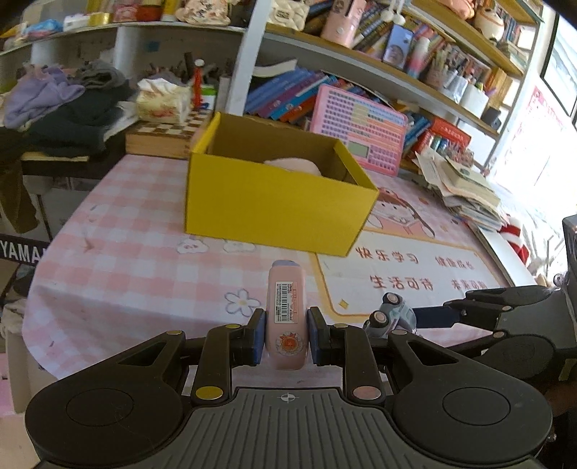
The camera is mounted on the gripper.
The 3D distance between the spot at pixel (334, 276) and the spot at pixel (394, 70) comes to 26.1 in.
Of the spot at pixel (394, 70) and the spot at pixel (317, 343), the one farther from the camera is the spot at pixel (394, 70).
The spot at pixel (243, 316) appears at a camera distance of 10.9 in.
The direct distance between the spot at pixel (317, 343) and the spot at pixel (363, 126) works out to 30.5 in.
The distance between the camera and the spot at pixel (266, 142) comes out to 18.6 in.
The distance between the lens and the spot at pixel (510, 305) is 5.7 in.
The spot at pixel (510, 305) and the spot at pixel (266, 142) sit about 17.9 in from each other.
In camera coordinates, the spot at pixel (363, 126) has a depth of 28.6 in.
